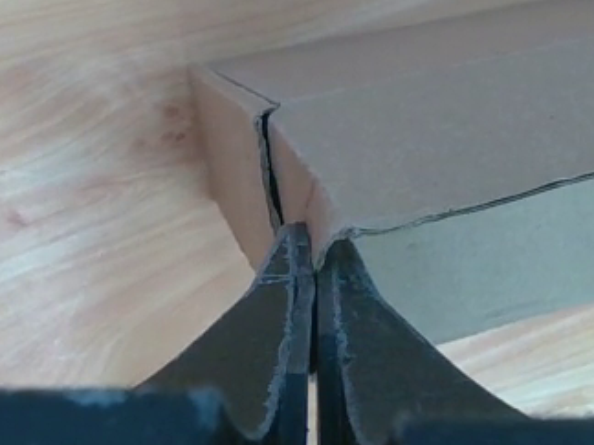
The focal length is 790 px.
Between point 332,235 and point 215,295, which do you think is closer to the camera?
point 332,235

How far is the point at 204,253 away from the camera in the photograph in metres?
0.352

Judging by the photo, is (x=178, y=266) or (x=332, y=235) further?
(x=178, y=266)

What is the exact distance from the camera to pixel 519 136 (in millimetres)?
185

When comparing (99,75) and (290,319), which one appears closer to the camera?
(290,319)

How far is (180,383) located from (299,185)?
0.351ft

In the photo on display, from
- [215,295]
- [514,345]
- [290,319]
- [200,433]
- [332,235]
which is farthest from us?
[514,345]

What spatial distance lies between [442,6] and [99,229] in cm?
18.4

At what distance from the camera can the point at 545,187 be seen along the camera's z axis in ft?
0.550

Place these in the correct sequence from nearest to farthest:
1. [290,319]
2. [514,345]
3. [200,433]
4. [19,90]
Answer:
[200,433] → [290,319] → [19,90] → [514,345]

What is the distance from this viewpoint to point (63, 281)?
1.122 ft

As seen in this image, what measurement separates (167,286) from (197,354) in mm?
265

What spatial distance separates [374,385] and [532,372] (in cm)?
33.4

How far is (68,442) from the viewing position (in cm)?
3.3

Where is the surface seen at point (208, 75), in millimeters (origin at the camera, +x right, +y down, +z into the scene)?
(-35, -58, 308)

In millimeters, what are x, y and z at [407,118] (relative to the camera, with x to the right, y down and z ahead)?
(28, -26, 196)

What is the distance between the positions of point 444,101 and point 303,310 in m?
0.113

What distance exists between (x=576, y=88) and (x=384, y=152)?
0.190 ft

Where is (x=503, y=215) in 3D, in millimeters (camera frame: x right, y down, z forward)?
(44, -2, 167)

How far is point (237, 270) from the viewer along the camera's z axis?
0.356m

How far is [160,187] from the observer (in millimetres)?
345

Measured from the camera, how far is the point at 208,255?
353mm

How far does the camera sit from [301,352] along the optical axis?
9.2 centimetres
